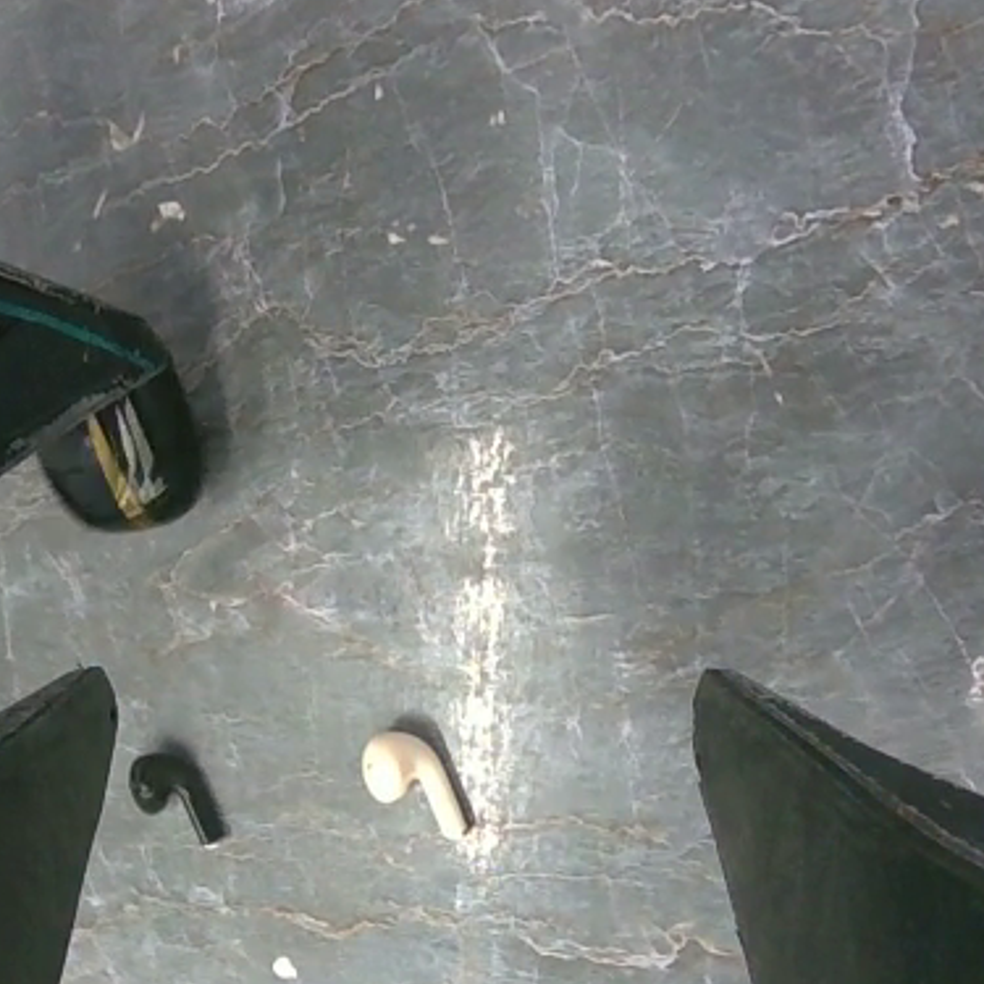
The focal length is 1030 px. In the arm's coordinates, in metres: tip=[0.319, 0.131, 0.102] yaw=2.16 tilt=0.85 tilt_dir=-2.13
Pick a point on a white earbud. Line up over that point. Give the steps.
White earbud: at (400, 759)
Spot straight below the gripper: (576, 604)
Gap right in the picture ≈ -0.041 m
Gap up in the picture ≈ -0.038 m
Picture right, in the arm's axes = (cos(yaw), sin(yaw)) = (cos(2.16), sin(2.16)) = (-0.556, 0.831)
Picture up, in the arm's axes = (-sin(yaw), cos(yaw)) = (-0.831, -0.556)
Move = gap right × picture right + gap up × picture up = -0.041 × (-0.556, 0.831) + (-0.038) × (-0.831, -0.556) = (0.054, -0.013) m
Goal = tip + move = (0.319, 0.131) + (0.054, -0.013) = (0.373, 0.118) m
Distance to move = √(0.054² + (-0.013)²) = 0.056 m
Lined up before moving (within 0.02 m)? 0.056 ≥ 0.02, so no
